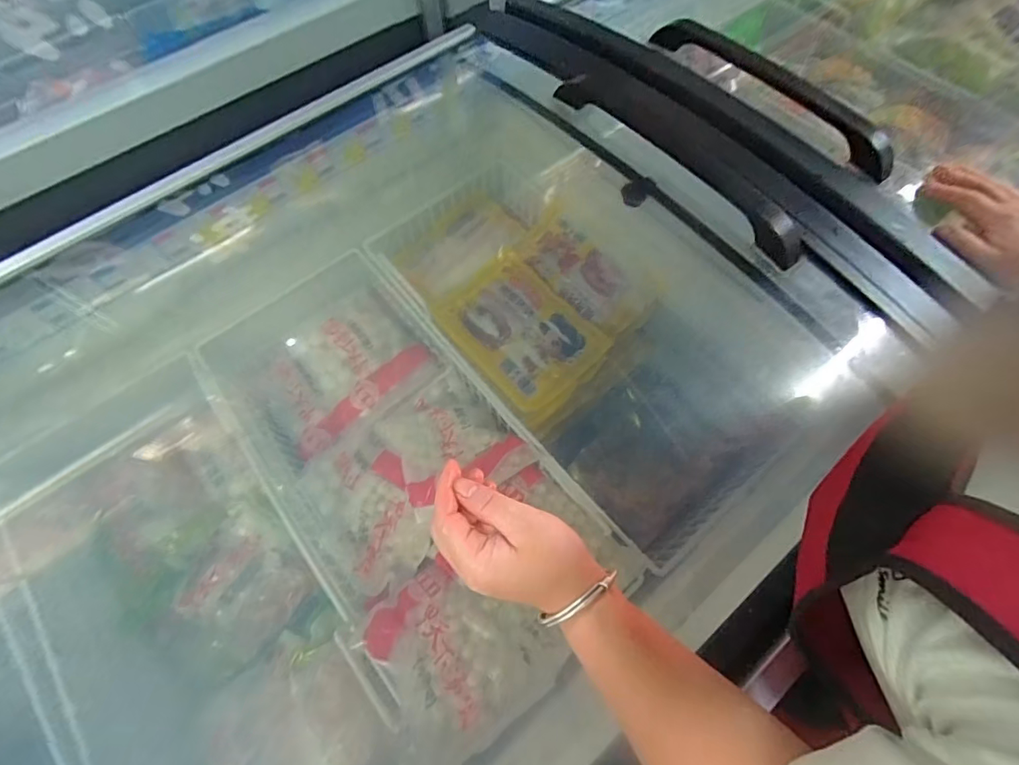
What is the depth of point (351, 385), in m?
0.702
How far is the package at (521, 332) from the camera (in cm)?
64.6
